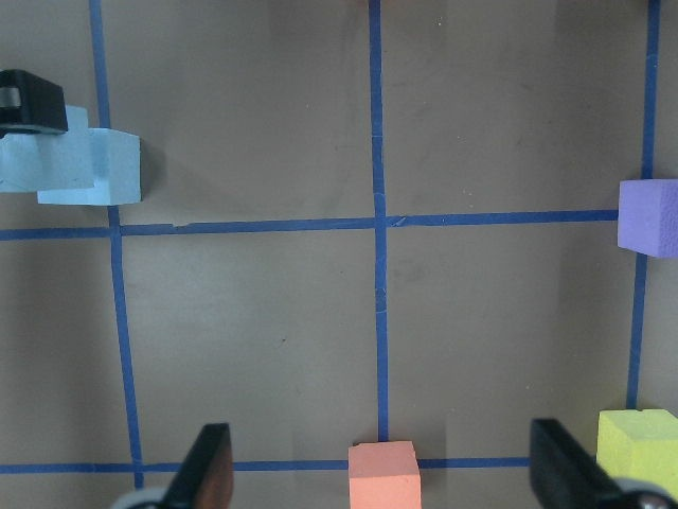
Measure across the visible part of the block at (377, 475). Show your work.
Real size ≈ 5.9 cm
Endpoints: (350, 477), (419, 474)
Size in the image = sqrt((419 - 350)^2 + (477 - 474)^2) = 69 px
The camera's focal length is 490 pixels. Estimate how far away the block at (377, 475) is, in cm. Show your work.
Distance = focal length * real size / size in the image = 490 * 5.9 / 69 = 41.9 cm
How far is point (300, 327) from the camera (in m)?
0.462
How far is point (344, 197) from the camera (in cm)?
44.5
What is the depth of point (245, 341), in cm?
46.6
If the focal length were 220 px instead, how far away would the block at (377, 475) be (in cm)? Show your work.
Distance = focal length * real size / size in the image = 220 * 5.9 / 69 = 18.8 cm
